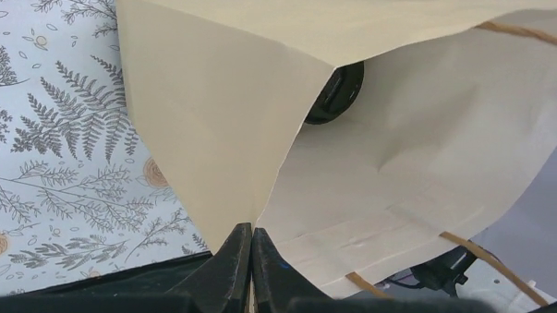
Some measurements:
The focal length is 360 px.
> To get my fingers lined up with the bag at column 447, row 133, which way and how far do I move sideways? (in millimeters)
right 139
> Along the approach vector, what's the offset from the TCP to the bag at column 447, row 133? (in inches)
4.5
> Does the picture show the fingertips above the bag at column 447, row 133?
no
